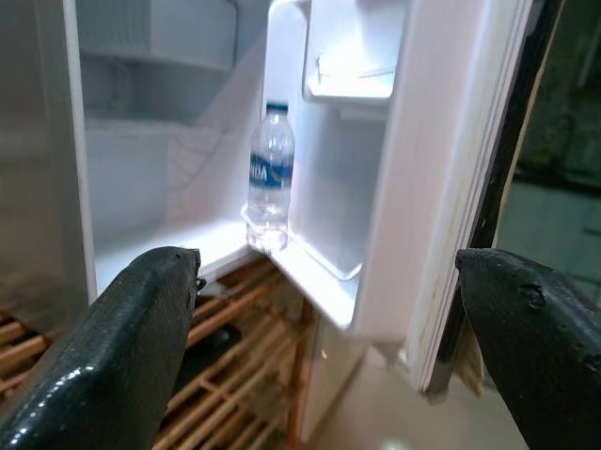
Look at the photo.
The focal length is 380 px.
**Question:** Less than 4 cm from the camera: is that where point (587, 316) is? Write 1 for yes and 0 for no.
**Answer:** 0

**Question:** Less than 90 cm from the camera: is that where point (255, 146) is? Write 1 for yes and 0 for no.
**Answer:** 1

**Question:** Less than 100 cm from the camera: is that where point (254, 256) is? Write 1 for yes and 0 for no.
**Answer:** 1

